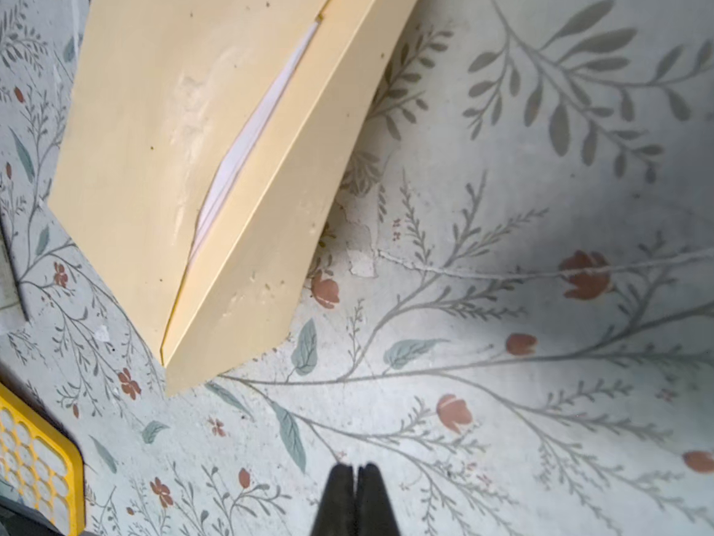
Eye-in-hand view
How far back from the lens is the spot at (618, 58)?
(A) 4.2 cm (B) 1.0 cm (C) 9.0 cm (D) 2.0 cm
C
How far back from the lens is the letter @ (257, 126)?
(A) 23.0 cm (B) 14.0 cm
B
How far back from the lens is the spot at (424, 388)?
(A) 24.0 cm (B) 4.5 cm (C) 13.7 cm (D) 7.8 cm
C
